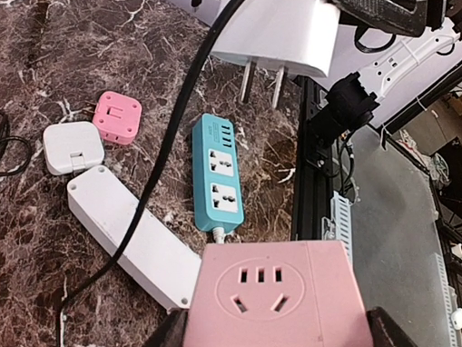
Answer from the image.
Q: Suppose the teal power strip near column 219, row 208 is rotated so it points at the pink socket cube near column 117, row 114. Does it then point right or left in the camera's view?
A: left
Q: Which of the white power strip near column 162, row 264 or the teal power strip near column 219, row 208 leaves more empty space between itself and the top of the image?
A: the white power strip
